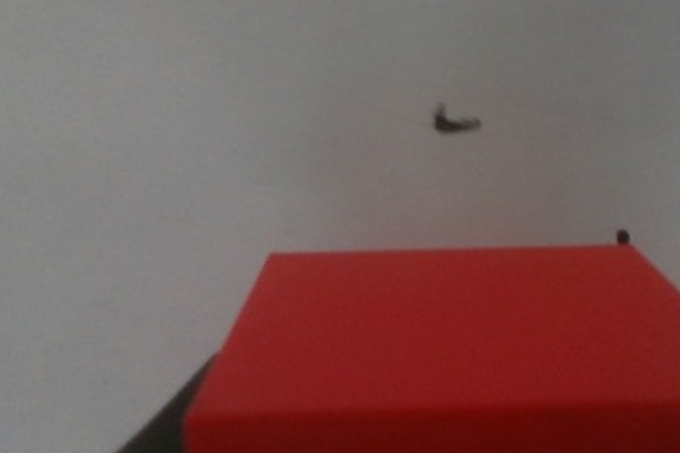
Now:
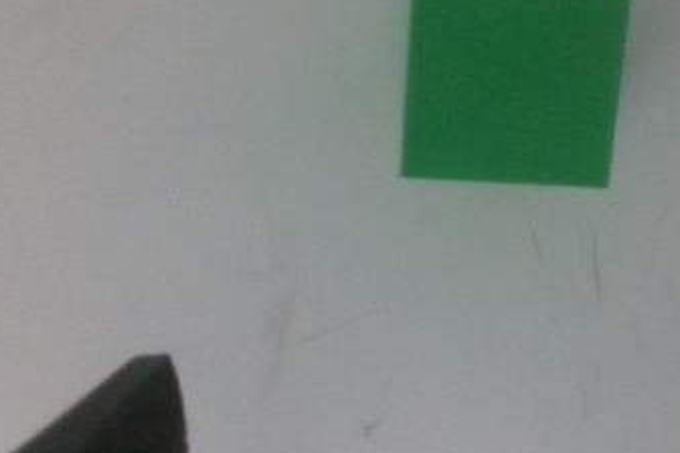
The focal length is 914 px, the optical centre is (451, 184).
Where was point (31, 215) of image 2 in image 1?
out of view
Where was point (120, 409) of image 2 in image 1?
on the gripper
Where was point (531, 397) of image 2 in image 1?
out of view
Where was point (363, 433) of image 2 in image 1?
out of view
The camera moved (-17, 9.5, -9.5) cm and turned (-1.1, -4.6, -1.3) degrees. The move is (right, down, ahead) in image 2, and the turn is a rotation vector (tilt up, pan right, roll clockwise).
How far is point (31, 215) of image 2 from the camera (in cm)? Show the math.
Same point in image 1: out of view, so can't triangulate
Estimated depth ≈ 25.3 cm
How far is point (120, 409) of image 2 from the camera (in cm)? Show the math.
Same point in image 1: it moves with the camera, so can't triangulate
Estimated depth ≈ 9.9 cm
